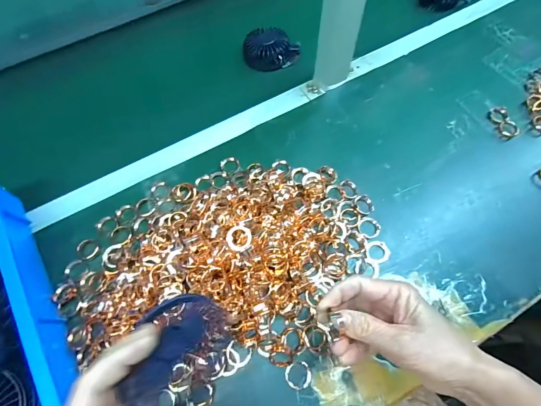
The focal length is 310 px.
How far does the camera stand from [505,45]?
53.5cm

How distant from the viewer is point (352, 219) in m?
0.411

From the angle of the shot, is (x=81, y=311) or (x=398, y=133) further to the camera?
(x=398, y=133)

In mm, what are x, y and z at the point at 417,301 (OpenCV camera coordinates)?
(129, 86, 269)

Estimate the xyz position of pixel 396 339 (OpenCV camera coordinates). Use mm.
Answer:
(102, 111, 249)

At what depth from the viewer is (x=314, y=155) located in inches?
18.18

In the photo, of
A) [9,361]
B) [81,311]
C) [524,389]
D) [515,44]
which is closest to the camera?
[524,389]

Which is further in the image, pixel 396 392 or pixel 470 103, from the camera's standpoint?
pixel 470 103

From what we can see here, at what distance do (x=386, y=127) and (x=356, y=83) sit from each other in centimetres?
10.0

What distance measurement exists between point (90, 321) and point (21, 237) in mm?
139

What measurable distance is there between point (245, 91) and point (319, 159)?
59.3 cm

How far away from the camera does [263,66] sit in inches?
21.76

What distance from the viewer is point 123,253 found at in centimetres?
38.9

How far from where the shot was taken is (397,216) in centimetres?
41.6

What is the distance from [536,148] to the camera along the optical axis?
1.481 ft

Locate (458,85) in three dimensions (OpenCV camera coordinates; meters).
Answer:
(0.311, -0.195, 0.507)

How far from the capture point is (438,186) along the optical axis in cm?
43.3

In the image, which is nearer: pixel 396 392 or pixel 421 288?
pixel 396 392

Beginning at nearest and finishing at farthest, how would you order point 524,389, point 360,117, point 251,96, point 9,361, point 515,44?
point 524,389 < point 9,361 < point 360,117 < point 515,44 < point 251,96

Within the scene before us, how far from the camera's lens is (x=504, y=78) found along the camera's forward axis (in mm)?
504

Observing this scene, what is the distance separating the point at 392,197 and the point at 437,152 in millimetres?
103

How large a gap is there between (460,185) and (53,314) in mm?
544

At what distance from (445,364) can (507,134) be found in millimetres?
384
